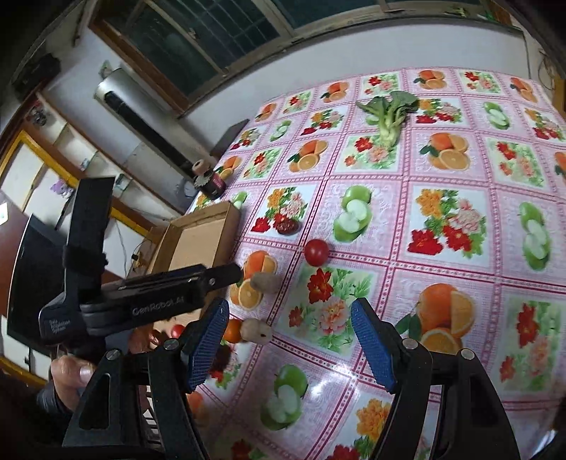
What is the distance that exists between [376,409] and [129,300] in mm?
219

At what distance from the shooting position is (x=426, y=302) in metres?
0.176

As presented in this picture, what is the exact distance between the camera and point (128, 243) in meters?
1.785

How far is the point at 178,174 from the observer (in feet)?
6.956

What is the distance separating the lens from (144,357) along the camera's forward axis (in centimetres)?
6.9

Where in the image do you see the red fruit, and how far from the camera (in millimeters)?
[316,252], 246 millimeters

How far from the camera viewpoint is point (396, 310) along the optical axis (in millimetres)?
190

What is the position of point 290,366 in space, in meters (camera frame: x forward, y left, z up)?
(0.215, -0.002, -0.138)

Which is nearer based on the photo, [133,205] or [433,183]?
[433,183]

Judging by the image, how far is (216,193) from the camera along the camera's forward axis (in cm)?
46.5

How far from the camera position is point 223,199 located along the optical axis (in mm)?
471

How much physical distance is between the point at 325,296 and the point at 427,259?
120 mm

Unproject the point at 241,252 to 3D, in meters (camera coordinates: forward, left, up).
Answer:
(0.348, 0.078, -0.015)

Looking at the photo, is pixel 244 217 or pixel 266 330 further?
pixel 244 217

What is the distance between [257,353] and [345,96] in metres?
0.547

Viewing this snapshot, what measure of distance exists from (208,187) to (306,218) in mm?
266

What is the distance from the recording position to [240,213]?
0.395 metres

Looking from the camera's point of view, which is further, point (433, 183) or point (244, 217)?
point (244, 217)
